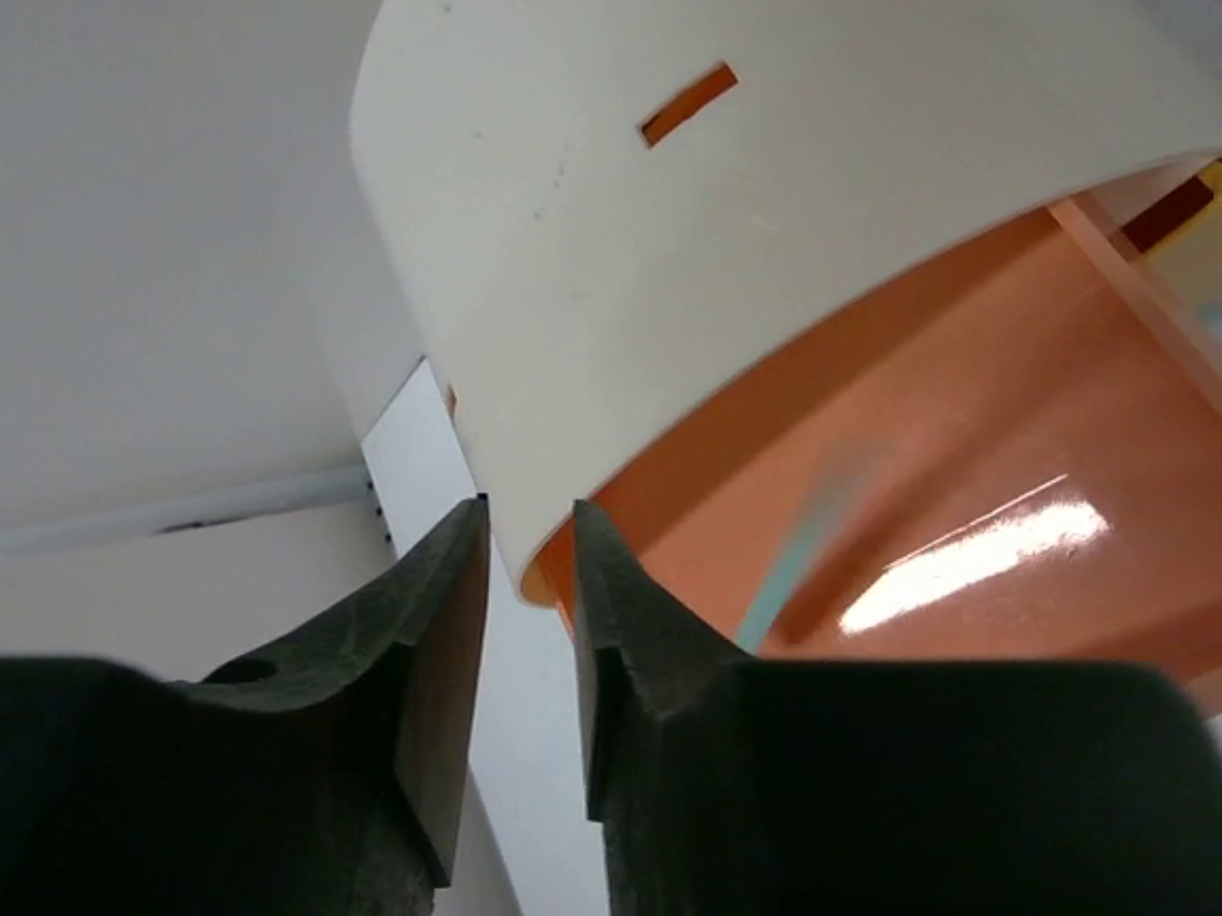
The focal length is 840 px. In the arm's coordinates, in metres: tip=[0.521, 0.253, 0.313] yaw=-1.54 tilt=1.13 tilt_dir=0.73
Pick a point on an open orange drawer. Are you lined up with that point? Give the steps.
Open orange drawer: pixel (925, 445)
Where the gripper would land, going straight down: (871, 467)
Error right in the image: about 0.014 m
Error up in the image: about 0.008 m
Image right, in the arm's axes = (cos(yaw), sin(yaw)) = (cos(-1.54), sin(-1.54)) = (0.031, -1.000)
Image up, in the arm's axes = (-sin(yaw), cos(yaw)) = (1.000, 0.031)
Move = error right * image right + error up * image up = 0.014 * (0.031, -1.000) + 0.008 * (1.000, 0.031) = (0.008, -0.014) m
Target = tip + move = (0.521, 0.253) + (0.008, -0.014) = (0.529, 0.239) m
Distance to move = sqrt(0.008^2 + (-0.014)^2) = 0.016 m
Lined up (within 0.02 m)? 0.016 < 0.02, so yes
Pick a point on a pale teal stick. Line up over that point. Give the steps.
Pale teal stick: pixel (798, 547)
Where the gripper would land, going straight down: (871, 467)
Error right in the image: about -0.021 m
Error up in the image: about -0.025 m
Image right, in the arm's axes = (cos(yaw), sin(yaw)) = (cos(-1.54), sin(-1.54)) = (0.031, -1.000)
Image up, in the arm's axes = (-sin(yaw), cos(yaw)) = (1.000, 0.031)
Move = error right * image right + error up * image up = -0.021 * (0.031, -1.000) + (-0.025) * (1.000, 0.031) = (-0.026, 0.020) m
Target = tip + move = (0.521, 0.253) + (-0.026, 0.020) = (0.495, 0.273) m
Distance to move = sqrt((-0.026)^2 + 0.020^2) = 0.033 m
Already lined up (within 0.02 m)? 0.033 >= 0.02, so no
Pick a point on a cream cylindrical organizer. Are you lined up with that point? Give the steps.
Cream cylindrical organizer: pixel (713, 188)
Where the gripper would land, going straight down: (871, 467)
Error right in the image: about 0.003 m
Error up in the image: about 0.063 m
Image right, in the arm's axes = (cos(yaw), sin(yaw)) = (cos(-1.54), sin(-1.54)) = (0.031, -1.000)
Image up, in the arm's axes = (-sin(yaw), cos(yaw)) = (1.000, 0.031)
Move = error right * image right + error up * image up = 0.003 * (0.031, -1.000) + 0.063 * (1.000, 0.031) = (0.063, -0.001) m
Target = tip + move = (0.521, 0.253) + (0.063, -0.001) = (0.584, 0.252) m
Distance to move = sqrt(0.063^2 + (-0.001)^2) = 0.063 m
Lined up (within 0.02 m)? 0.063 >= 0.02, so no
